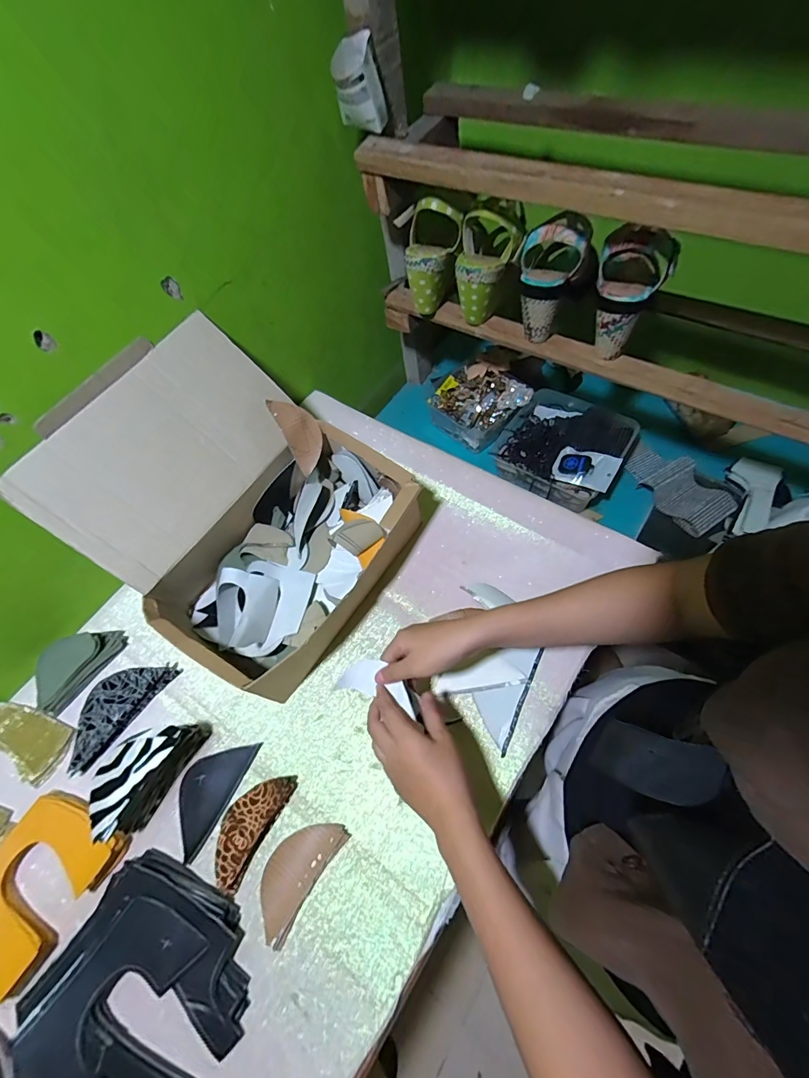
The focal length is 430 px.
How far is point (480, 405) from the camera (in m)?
0.81
